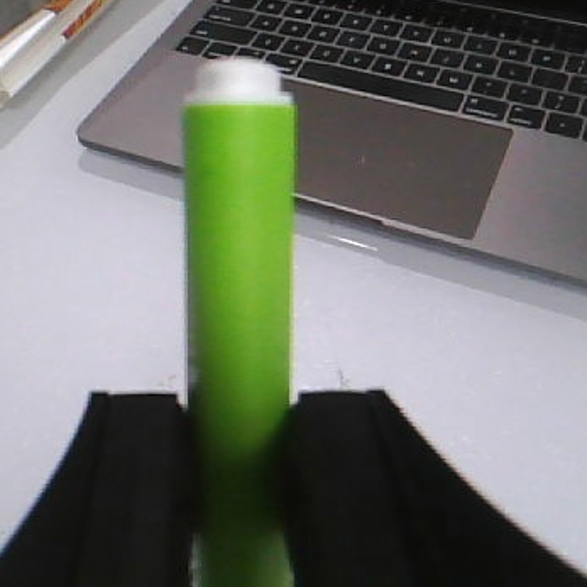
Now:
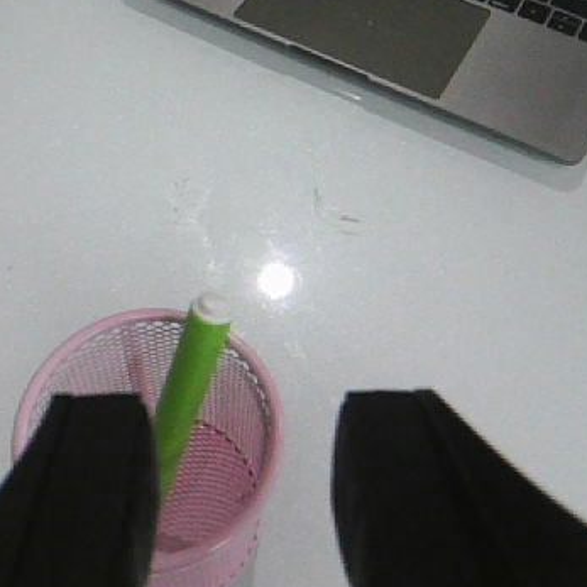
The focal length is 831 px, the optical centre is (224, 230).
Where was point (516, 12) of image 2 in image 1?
[543, 128]
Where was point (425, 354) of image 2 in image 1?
out of view
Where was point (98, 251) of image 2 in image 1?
hidden
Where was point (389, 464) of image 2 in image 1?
on the gripper
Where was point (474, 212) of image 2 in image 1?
[547, 379]
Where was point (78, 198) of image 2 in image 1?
[36, 419]
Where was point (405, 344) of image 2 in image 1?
hidden
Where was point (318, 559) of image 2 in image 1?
out of view
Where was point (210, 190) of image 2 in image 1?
hidden
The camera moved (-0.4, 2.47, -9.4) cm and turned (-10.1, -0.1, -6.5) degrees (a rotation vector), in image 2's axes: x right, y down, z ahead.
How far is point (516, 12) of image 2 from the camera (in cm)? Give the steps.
Same point in image 1: (543, 128)
Lens distortion: small
With the camera's turn undone = (543, 128) rotated by (10.1, 0.1, 6.5) degrees = (574, 14)
Shift in x = 574 − 516 = 58 px
Pixels from centre = 574 − 224 = 350 px
Depth = (focal length × move right − pixels from centre × move ahead) / shift = (831 × (-0.4) − 350 × (-9.4)) / 58 = (-332.4 − (-3290)) / 58 = 2957.6 / 58 = 51.0 cm
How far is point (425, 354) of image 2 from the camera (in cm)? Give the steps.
Same point in image 1: out of view, so can't triangulate
Depth ≈ 40.0 cm
